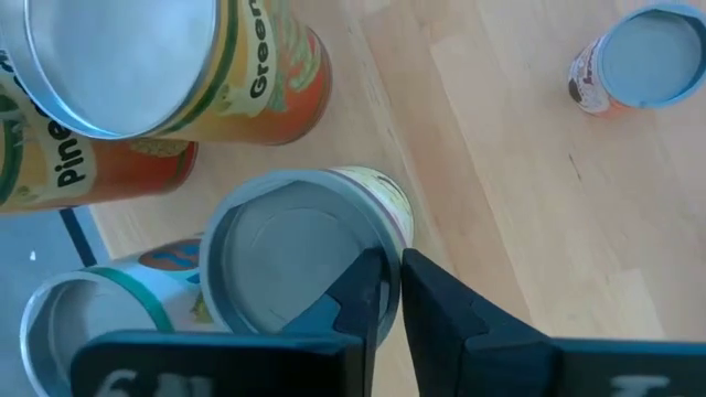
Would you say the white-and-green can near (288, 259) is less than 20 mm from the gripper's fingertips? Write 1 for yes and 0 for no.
0
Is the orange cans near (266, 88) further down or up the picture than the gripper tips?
up
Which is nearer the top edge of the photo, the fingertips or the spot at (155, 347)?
the fingertips
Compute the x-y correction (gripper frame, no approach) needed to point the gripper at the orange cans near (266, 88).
41 mm left, 50 mm up
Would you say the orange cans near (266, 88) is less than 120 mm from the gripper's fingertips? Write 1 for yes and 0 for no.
1
